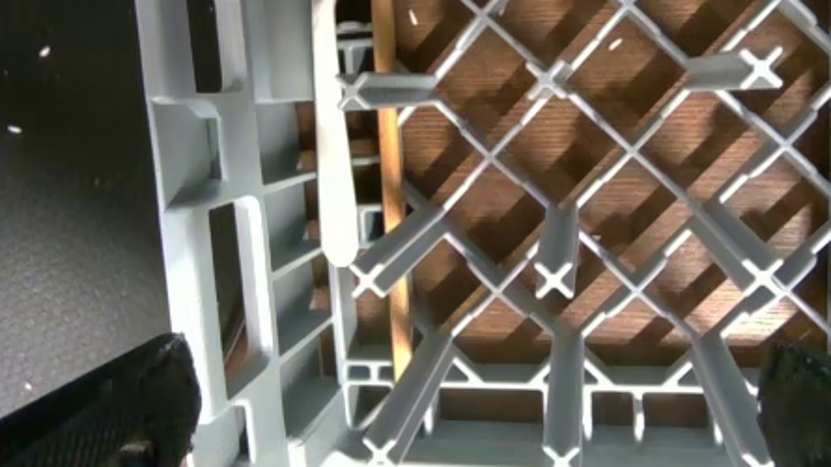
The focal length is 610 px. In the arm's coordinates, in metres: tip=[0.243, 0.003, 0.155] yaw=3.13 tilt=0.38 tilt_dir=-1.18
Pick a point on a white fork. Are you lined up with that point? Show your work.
White fork: at (338, 212)
Spot straight below the gripper: (534, 222)
Gap right in the picture ~ -0.078 m
Gap up in the picture ~ -0.001 m
Picture right, in the arm's axes = (cos(yaw), sin(yaw)) = (cos(3.13), sin(3.13)) = (-1.000, 0.012)
Picture up, in the arm's axes = (-sin(yaw), cos(yaw)) = (-0.012, -1.000)
Move = gap right * picture right + gap up * picture up = -0.078 * (-1.000, 0.012) + (-0.001) * (-0.012, -1.000) = (0.078, 0.000) m
Goal = tip + move = (0.243, 0.003) + (0.078, 0.000) = (0.321, 0.003) m
Distance to move = sqrt(0.078**2 + 0.000**2) = 0.078 m
Lined up (within 0.02 m)? 0.078 >= 0.02, so no
